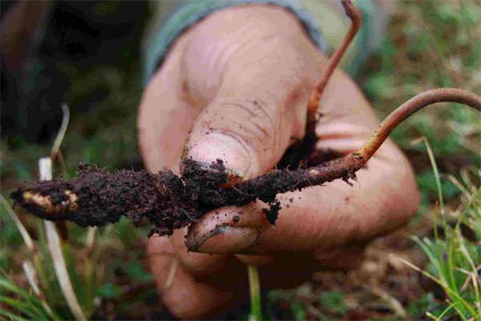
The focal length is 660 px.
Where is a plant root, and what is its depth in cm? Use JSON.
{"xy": [200, 184], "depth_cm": 16.2}
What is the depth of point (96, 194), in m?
0.157
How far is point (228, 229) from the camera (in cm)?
16.3
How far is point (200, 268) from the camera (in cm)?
20.8
